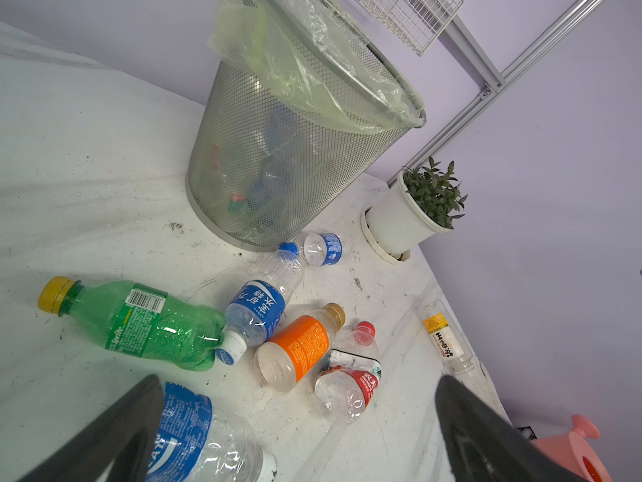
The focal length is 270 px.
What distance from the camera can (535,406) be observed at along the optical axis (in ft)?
2.24

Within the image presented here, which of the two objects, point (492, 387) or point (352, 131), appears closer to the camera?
point (352, 131)

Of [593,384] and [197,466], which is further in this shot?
[593,384]

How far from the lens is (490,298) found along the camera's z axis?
768 millimetres

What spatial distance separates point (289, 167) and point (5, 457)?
0.33 m

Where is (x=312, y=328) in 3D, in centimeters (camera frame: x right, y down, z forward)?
(-1.3, 10.6, 35.6)

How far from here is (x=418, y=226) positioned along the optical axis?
617 millimetres

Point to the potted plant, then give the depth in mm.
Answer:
(432,194), 614 mm

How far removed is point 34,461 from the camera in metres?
0.19

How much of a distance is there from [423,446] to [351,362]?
0.19 m

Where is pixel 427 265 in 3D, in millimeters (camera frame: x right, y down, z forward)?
(308, 66, 822)

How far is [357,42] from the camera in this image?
418 millimetres

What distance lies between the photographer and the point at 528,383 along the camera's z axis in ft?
2.28

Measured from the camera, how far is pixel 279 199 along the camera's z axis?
0.35m

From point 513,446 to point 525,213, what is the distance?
820 mm

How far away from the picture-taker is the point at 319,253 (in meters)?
0.46

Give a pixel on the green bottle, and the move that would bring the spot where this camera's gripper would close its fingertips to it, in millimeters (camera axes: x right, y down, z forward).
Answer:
(141, 321), offset (-157, 19, 142)

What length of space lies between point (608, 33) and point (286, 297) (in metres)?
0.90

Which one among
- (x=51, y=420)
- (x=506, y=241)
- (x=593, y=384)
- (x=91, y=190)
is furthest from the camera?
(x=506, y=241)
